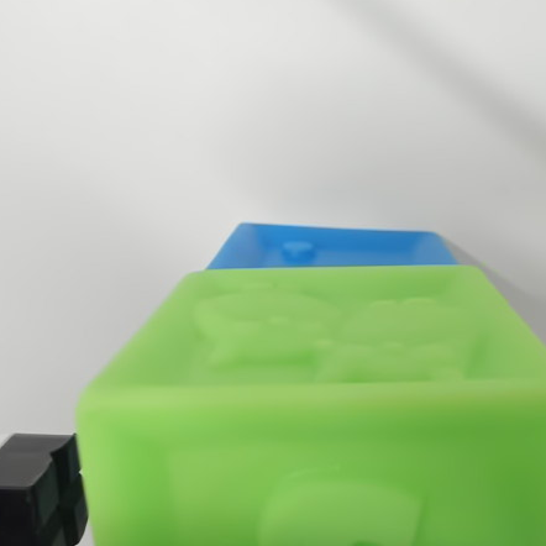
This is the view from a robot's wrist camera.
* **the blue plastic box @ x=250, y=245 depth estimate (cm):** 14.5
